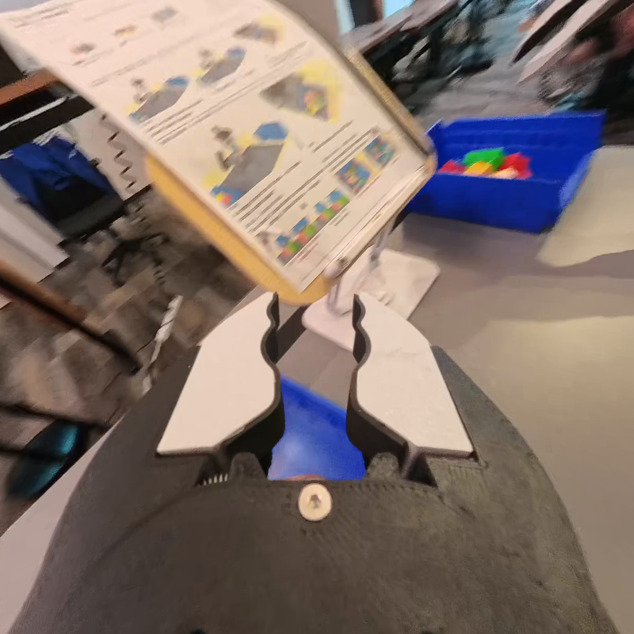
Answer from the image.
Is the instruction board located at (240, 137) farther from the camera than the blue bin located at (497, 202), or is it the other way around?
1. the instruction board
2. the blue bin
2
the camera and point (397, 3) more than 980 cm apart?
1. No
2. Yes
1
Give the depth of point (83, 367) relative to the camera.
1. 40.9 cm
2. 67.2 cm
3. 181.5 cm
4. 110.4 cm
3
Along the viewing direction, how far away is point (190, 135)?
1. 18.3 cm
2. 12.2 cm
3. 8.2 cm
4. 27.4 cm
4
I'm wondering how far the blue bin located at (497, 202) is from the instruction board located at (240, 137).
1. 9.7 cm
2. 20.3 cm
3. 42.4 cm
3
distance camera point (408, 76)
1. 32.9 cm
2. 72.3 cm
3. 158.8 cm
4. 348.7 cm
4
